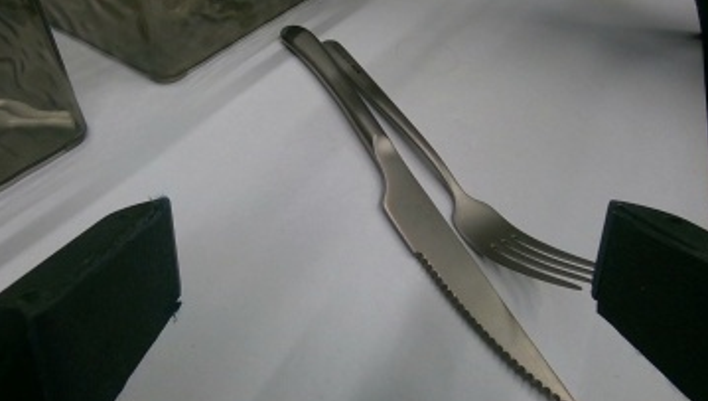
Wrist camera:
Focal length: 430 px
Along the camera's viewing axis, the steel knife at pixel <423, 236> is 17.4 centimeters out.
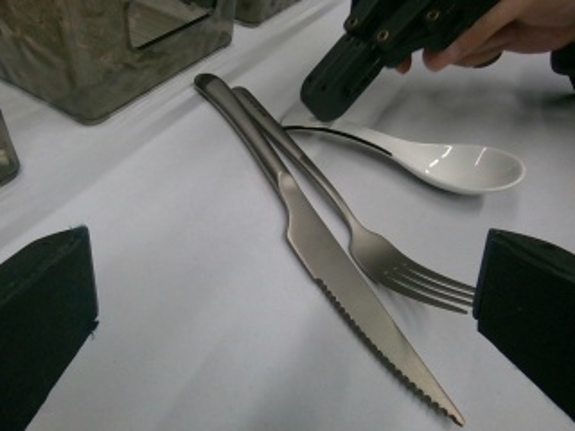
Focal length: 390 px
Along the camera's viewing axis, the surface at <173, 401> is 12.8 centimeters out.
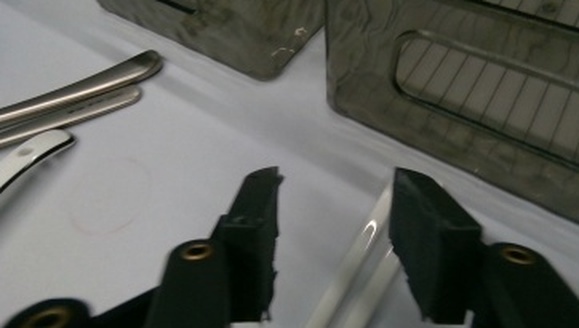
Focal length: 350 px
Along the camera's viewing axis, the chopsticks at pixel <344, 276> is 13.3 centimeters out.
